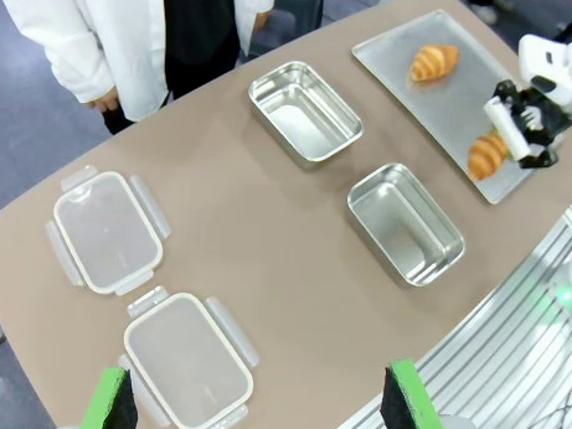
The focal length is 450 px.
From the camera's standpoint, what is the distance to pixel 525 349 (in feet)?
2.70

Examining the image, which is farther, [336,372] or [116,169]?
[116,169]

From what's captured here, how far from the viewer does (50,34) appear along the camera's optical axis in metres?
0.59

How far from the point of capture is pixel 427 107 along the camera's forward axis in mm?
838

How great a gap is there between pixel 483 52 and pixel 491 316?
58.2 centimetres

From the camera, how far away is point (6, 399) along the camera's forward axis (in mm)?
1268

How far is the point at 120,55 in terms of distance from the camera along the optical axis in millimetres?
655

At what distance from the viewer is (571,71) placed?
0.43 metres

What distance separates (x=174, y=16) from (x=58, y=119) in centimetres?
124.8

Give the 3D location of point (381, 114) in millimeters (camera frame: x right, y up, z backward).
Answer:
(179, 187, -817)

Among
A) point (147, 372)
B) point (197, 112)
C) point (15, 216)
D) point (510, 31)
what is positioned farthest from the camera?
point (510, 31)

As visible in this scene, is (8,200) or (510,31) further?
(510,31)

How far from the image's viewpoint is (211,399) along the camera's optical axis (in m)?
0.60

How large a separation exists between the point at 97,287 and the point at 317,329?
0.34 meters

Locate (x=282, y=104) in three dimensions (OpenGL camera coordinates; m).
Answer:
(-0.005, 0.198, -0.795)

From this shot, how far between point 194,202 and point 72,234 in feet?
0.66

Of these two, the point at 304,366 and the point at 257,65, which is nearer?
the point at 304,366

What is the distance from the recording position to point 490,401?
0.78 metres

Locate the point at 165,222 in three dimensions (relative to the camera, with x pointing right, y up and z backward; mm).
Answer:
(-187, -11, -685)

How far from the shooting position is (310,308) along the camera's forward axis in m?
0.67

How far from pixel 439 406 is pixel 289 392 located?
13.31 inches

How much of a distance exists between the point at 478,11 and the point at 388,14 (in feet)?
5.75

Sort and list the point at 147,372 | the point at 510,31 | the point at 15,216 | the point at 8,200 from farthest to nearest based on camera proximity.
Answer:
the point at 510,31 > the point at 8,200 > the point at 15,216 > the point at 147,372
